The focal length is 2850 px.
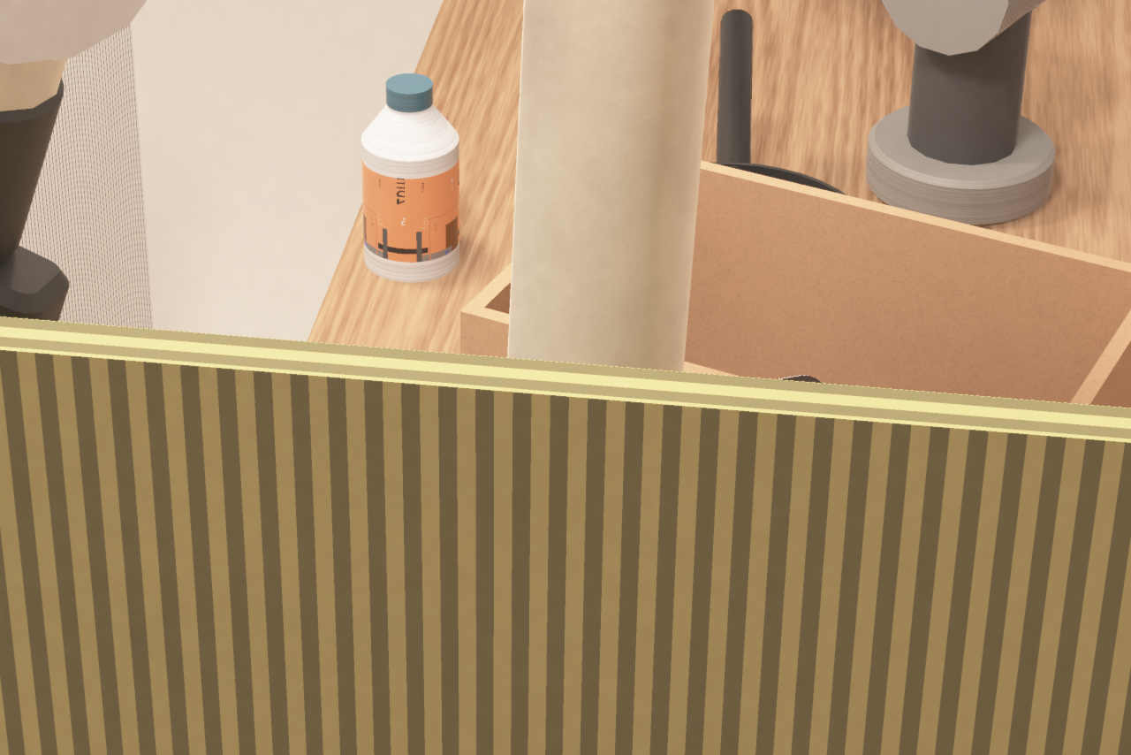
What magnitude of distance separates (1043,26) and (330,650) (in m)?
1.371

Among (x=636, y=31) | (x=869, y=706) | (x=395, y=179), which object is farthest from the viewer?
(x=395, y=179)

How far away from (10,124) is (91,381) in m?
0.097

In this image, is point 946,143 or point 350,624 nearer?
point 350,624

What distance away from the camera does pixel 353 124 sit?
3.735 m

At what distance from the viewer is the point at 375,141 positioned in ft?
5.966

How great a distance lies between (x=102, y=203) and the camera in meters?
2.451

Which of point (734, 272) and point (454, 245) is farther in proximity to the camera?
point (454, 245)

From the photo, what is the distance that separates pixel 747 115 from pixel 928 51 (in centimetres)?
14.8

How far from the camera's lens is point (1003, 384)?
4.935ft

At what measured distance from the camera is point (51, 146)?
2285 mm

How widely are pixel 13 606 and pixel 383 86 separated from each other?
9.522 ft

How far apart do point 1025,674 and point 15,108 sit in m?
0.381

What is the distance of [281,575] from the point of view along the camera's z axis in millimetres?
945

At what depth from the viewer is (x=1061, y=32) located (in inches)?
86.39

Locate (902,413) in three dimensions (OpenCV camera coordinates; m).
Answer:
(0.105, 0.011, 0.888)

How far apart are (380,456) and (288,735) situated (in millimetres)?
124

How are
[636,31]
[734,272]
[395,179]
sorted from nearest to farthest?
[636,31]
[734,272]
[395,179]

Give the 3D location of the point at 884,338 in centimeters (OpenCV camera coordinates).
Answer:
(17.1, -2.1, 152.4)

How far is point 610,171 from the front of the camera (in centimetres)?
105.1

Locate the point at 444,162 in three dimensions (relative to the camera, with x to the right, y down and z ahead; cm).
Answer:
(-7.7, -13.7, 182.1)

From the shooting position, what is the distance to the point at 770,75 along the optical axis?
2.123m

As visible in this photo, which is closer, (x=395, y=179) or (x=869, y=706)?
(x=869, y=706)
